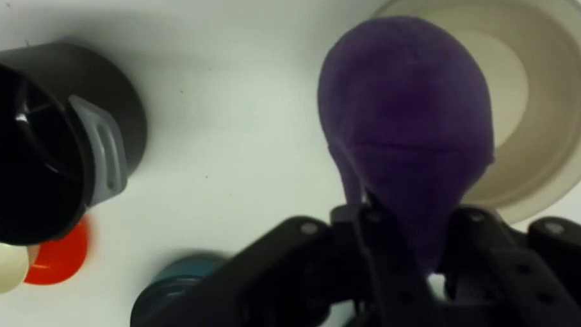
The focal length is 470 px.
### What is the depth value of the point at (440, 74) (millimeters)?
136

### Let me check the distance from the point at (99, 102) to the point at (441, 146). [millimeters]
215

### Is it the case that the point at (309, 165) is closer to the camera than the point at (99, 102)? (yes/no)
No

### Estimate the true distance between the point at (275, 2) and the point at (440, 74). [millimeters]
184

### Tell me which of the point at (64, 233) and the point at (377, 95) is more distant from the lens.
point at (64, 233)

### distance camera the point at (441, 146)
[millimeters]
131

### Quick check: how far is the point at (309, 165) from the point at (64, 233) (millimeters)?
159

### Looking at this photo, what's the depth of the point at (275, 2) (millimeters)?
295

